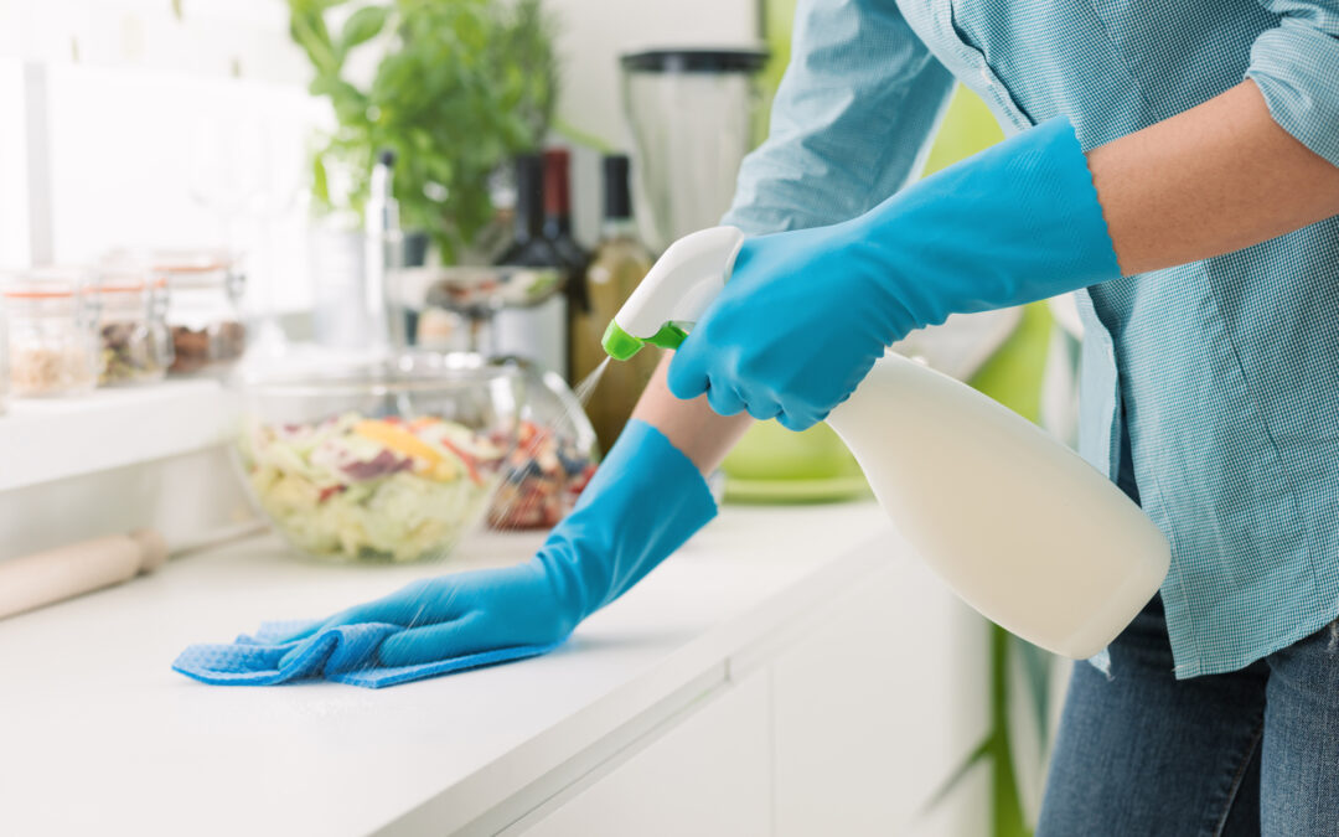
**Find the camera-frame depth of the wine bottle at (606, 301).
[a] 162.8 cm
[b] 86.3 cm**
[a]

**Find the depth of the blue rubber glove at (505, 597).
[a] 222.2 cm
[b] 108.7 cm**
[b]

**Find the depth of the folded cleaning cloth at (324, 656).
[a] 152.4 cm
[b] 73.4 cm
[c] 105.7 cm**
[c]

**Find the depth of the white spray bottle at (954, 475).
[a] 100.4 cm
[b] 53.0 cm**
[a]

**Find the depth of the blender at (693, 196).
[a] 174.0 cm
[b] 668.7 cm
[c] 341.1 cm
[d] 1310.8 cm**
[a]

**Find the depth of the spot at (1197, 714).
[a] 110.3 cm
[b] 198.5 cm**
[a]

